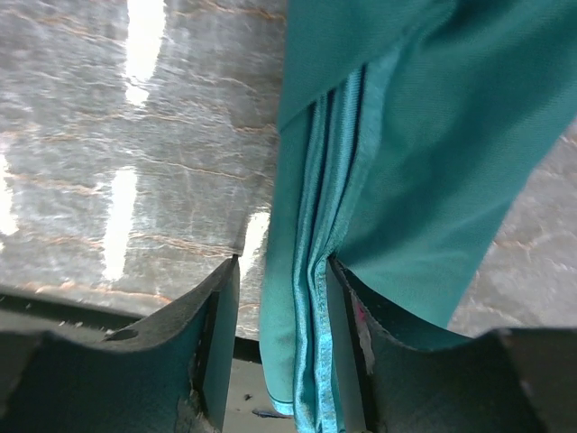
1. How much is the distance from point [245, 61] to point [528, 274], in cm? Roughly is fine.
~16 cm
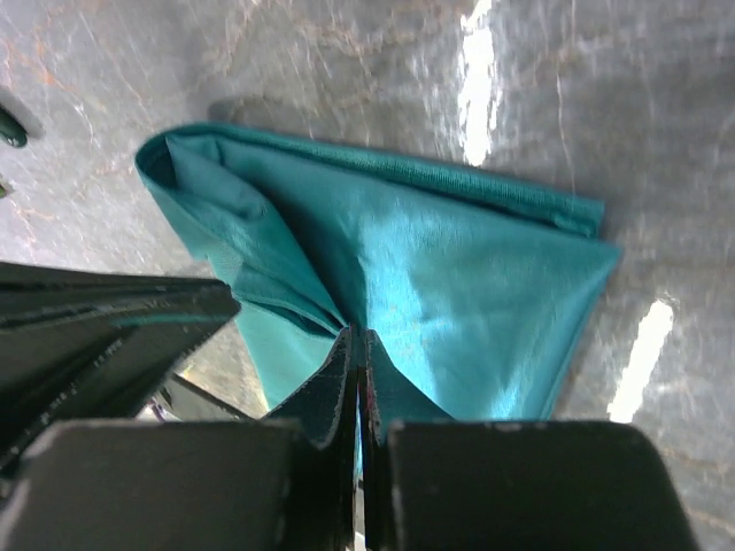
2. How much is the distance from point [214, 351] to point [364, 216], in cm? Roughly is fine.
~24 cm
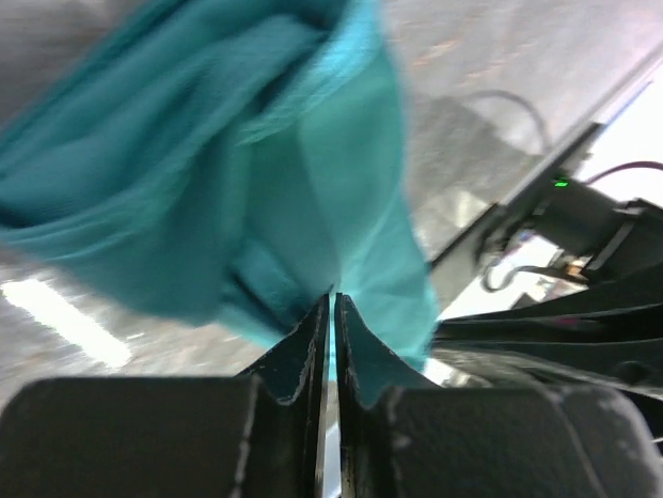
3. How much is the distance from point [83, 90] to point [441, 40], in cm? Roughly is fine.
~12 cm
